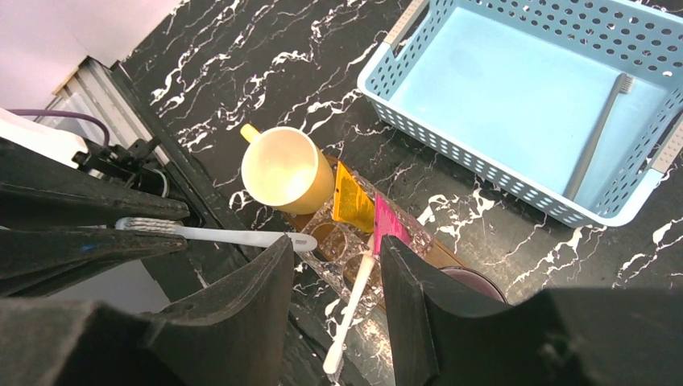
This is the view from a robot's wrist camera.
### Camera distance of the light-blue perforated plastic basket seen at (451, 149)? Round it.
39cm

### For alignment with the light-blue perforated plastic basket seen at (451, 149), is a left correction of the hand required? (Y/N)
N

